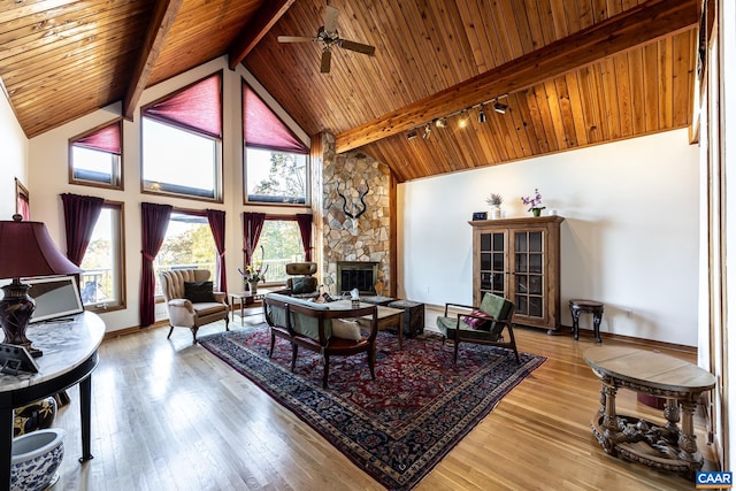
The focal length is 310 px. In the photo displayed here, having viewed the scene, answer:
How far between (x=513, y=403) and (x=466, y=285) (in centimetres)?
363

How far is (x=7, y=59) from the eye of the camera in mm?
2570

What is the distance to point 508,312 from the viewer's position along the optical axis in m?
3.65

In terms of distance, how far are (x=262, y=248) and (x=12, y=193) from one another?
4.09 m

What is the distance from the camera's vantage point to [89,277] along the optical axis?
190 inches

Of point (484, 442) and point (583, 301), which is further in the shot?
point (583, 301)

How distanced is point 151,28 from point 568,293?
6522mm

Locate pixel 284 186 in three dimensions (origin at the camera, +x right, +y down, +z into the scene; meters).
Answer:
(-1.95, -1.37, 7.33)

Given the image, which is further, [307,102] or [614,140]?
[307,102]

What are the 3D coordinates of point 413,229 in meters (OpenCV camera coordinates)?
(1.05, -0.37, 7.26)

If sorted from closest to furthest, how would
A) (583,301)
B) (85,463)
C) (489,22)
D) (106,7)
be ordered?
(85,463)
(106,7)
(489,22)
(583,301)

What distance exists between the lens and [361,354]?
404 centimetres

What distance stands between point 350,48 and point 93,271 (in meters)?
5.03

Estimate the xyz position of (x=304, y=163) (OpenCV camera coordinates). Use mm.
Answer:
(-1541, -1971, 7574)

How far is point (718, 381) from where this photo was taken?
1999 mm

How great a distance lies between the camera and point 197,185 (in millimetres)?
6148

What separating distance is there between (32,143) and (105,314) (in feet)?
8.35

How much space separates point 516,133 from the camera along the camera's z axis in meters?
5.24

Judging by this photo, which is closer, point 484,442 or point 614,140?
point 484,442

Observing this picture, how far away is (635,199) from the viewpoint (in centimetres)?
446

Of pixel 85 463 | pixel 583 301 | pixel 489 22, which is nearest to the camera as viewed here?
pixel 85 463

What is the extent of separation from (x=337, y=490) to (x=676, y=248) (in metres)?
5.07

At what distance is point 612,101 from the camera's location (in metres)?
4.28
